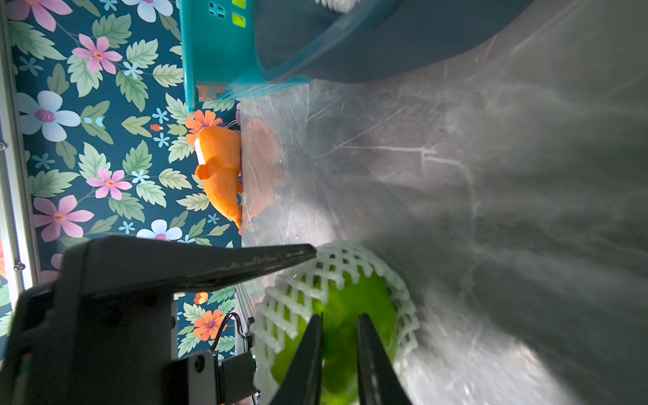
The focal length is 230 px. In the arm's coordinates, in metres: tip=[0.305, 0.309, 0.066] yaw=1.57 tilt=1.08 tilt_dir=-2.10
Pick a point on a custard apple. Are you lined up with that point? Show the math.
Custard apple: at (350, 304)
Going straight down, the gripper lands at: (335, 326)
Error right in the picture: about 0.000 m
Error up in the picture: about 0.007 m
Picture right, in the arm's axes = (cos(yaw), sin(yaw)) = (cos(1.57), sin(1.57)) = (0.001, 1.000)
Picture up, in the arm's axes = (-sin(yaw), cos(yaw)) = (-1.000, 0.001)
Move = error right * picture right + error up * picture up = 0.000 * (0.001, 1.000) + 0.007 * (-1.000, 0.001) = (-0.007, 0.000) m
Goal = tip + move = (0.305, 0.309) + (-0.007, 0.000) = (0.298, 0.309) m
Length of the move = sqrt((-0.007)^2 + 0.000^2) = 0.007 m
Lined up (within 0.02 m)? 0.007 < 0.02, so yes
